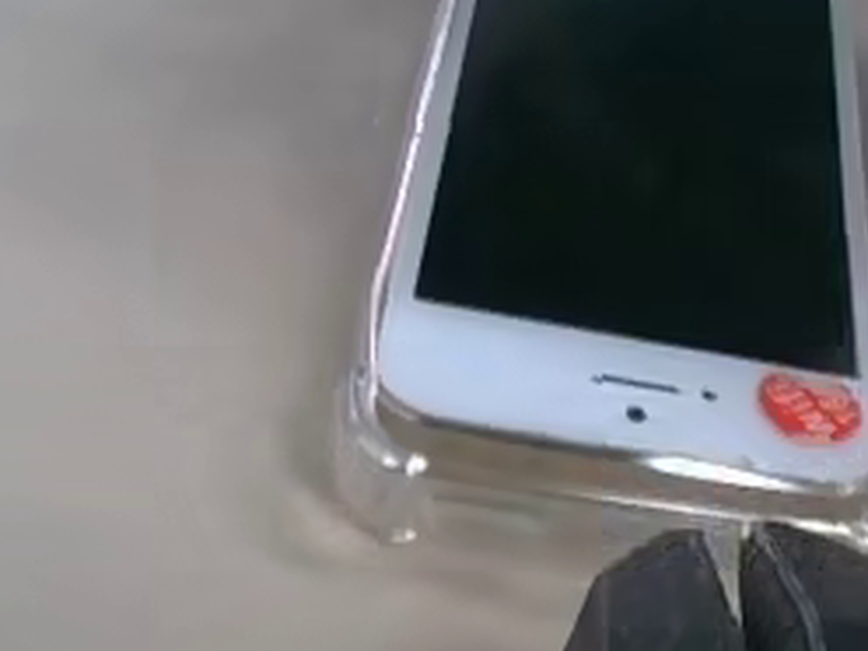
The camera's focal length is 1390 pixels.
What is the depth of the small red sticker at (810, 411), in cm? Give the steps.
Real size ≈ 1.1 cm
Endpoints: (758, 403), (862, 420)
Size in the image = √((862 - 758)² + (420 - 403)²) = 105 px
Distance from the camera = focal length · real size / size in the image = 1390 · 1.1 / 105 = 14.6 cm
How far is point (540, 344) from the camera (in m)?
0.137
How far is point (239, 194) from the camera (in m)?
0.160
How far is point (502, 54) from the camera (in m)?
0.170
